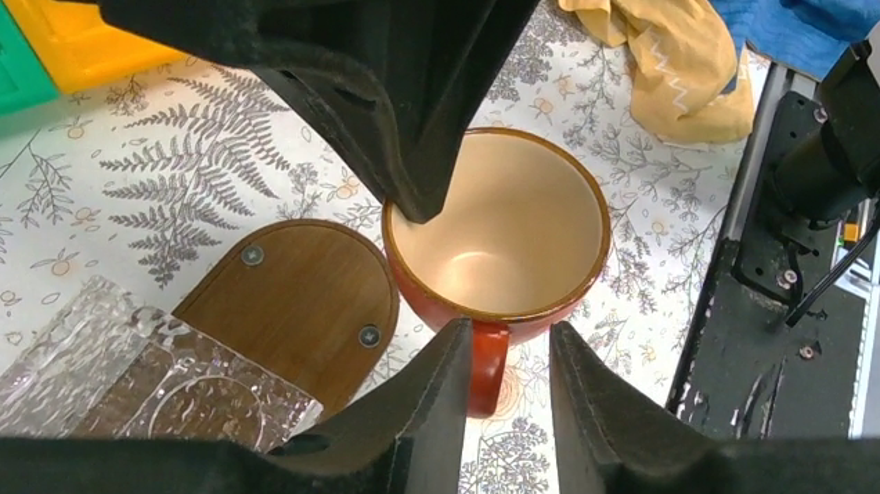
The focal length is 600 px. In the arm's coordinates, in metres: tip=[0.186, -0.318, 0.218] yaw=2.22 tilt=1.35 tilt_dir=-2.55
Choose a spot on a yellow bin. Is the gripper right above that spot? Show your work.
Yellow bin: pixel (92, 54)
Spot straight below the gripper: (507, 337)
Gap right in the picture: about -0.207 m
Gap up in the picture: about 0.201 m
Picture right, in the arm's axes = (cos(yaw), sin(yaw)) = (cos(2.22), sin(2.22)) = (-0.605, 0.797)
Picture up, in the arm's axes = (-sin(yaw), cos(yaw)) = (-0.797, -0.605)
Move = gap right * picture right + gap up * picture up = -0.207 * (-0.605, 0.797) + 0.201 * (-0.797, -0.605) = (-0.035, -0.287) m
Goal = tip + move = (0.186, -0.318) + (-0.035, -0.287) = (0.151, -0.605) m
Distance to move = sqrt((-0.035)^2 + (-0.287)^2) = 0.289 m
Lined up (within 0.02 m)? 0.289 >= 0.02, so no
